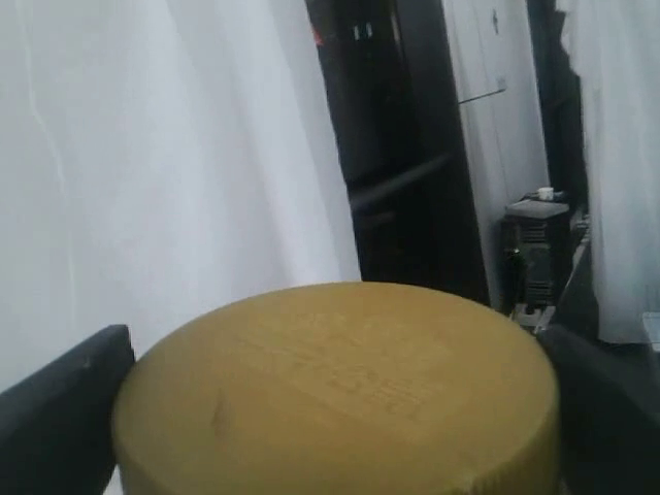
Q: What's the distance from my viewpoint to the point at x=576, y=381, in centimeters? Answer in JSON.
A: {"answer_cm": 9.9}
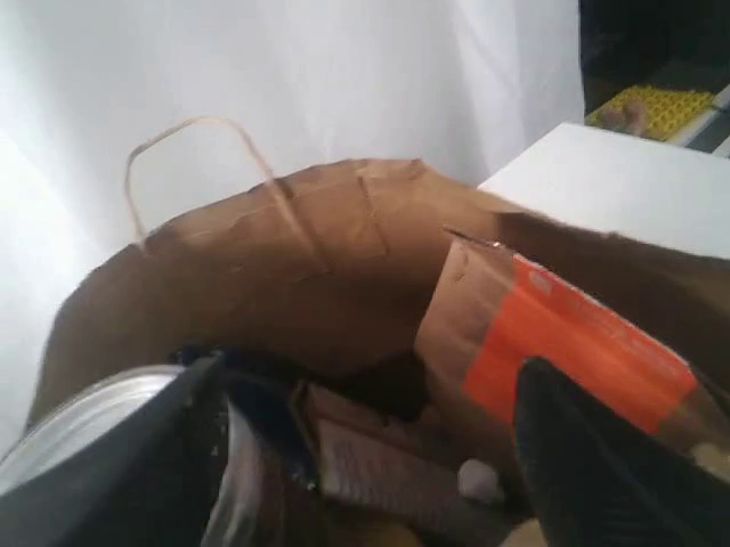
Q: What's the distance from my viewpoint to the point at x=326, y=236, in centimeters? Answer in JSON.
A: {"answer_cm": 27.3}
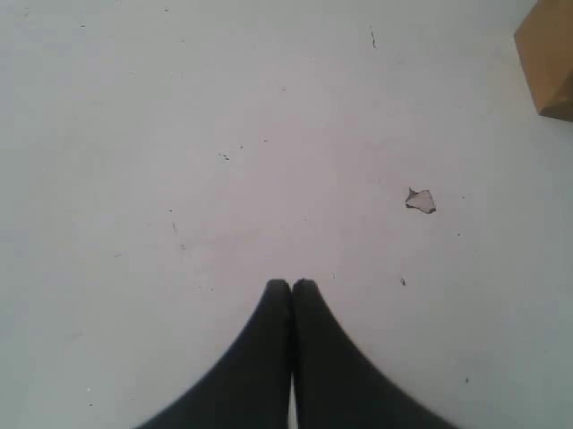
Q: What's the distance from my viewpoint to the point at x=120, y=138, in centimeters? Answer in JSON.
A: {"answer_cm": 31.1}
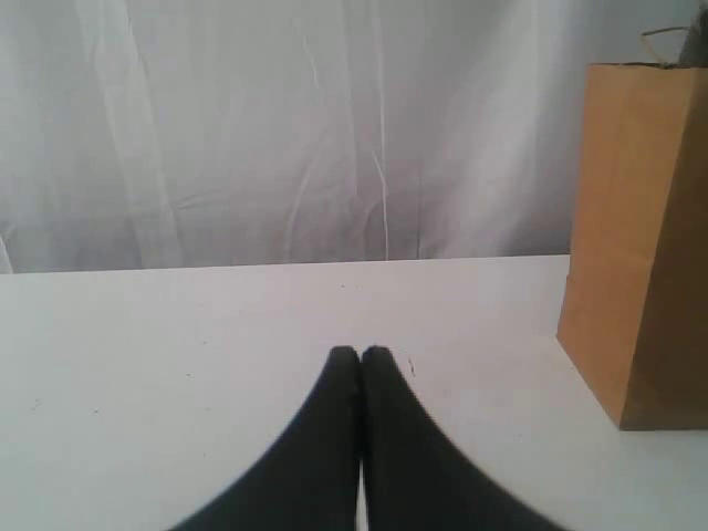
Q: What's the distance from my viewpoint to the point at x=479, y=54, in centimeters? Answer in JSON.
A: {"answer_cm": 72.7}
